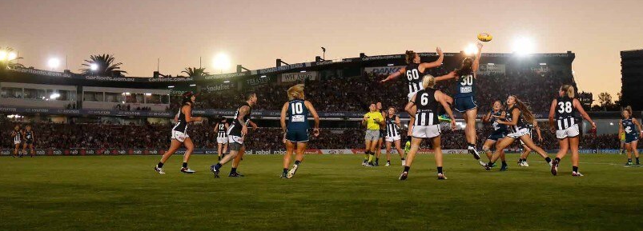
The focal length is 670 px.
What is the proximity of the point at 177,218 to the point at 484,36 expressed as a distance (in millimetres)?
11348

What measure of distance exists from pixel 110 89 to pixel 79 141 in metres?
20.7

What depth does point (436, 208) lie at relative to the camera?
8.39 metres

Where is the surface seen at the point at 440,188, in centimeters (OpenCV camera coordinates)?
(203, 125, 1161)

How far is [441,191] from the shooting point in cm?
1090

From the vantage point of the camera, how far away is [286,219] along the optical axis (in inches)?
287

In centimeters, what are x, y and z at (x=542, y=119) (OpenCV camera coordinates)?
(2434, 43, 7530)

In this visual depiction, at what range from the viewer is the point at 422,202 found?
9.09m

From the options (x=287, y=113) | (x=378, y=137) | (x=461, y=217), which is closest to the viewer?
(x=461, y=217)

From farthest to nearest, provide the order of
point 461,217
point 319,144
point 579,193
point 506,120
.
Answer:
point 319,144
point 506,120
point 579,193
point 461,217

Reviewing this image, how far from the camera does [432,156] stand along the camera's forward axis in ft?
126

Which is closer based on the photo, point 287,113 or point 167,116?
point 287,113

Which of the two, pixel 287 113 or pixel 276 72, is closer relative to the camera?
pixel 287 113

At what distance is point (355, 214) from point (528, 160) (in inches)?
856

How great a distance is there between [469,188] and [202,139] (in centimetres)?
4739

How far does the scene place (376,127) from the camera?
76.2ft

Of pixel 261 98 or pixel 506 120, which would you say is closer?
pixel 506 120

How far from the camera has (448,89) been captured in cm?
7524

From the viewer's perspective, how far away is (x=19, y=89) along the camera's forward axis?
222 feet

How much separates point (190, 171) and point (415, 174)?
587cm

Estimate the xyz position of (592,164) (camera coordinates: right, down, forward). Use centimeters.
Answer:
(958, 173, 2434)

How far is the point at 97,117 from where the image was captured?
234 ft

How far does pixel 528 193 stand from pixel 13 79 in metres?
66.4
